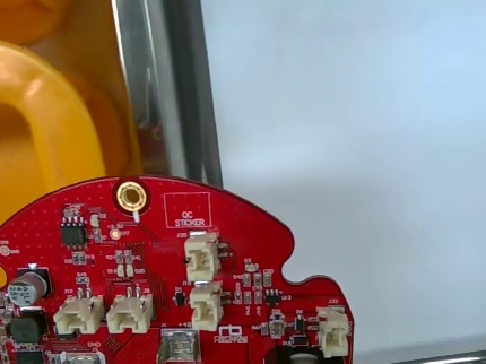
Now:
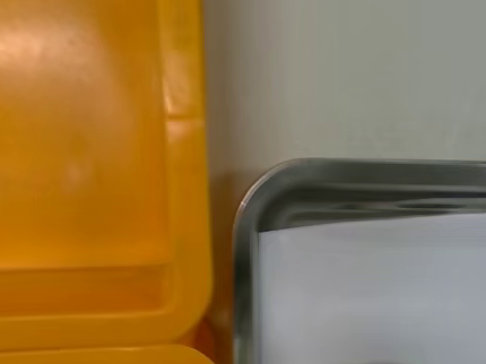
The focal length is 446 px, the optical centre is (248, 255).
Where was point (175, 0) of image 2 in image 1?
out of view
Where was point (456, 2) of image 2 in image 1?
out of view
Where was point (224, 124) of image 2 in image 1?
out of view
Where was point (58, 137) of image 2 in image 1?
out of view
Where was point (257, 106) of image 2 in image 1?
out of view
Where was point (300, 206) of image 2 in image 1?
out of view
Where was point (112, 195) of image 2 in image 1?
out of view
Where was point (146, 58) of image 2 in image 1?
out of view
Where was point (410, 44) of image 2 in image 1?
out of view
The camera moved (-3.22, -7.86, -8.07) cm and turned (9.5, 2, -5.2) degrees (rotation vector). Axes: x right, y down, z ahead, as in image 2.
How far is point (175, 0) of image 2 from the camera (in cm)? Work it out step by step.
Match in image 1: out of view, so can't triangulate
Depth ≈ 16.3 cm
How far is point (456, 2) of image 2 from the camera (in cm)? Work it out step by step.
Match in image 1: out of view, so can't triangulate
Depth ≈ 23.5 cm
